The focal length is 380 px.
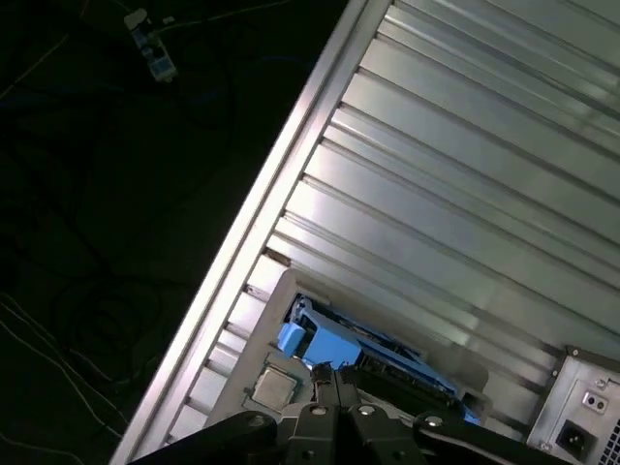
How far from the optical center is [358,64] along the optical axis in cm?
37.4

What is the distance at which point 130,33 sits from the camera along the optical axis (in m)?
1.19

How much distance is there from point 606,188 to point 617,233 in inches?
1.80

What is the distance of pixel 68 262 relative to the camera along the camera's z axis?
117.4cm

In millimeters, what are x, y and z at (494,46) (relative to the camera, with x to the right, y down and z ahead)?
(184, -191, 378)

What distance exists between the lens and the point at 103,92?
1188 mm

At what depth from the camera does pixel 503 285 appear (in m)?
0.37

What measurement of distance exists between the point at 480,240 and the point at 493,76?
164 mm

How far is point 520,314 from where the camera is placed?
367 mm

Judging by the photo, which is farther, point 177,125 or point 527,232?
point 177,125

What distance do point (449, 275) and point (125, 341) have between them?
111.3 cm

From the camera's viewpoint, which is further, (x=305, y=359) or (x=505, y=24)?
(x=505, y=24)

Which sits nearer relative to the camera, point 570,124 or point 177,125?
point 570,124

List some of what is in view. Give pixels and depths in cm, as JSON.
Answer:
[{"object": "blue carrier", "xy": [315, 341], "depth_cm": 20.6}, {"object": "disk", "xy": [373, 350], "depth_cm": 23.0}, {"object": "grey holder", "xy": [257, 350], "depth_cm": 35.2}]

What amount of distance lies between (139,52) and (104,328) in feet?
2.85

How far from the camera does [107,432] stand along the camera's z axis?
46.26 inches

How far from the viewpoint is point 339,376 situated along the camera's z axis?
0.15 m

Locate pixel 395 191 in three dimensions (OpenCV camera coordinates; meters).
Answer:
(0.083, -0.044, 0.370)
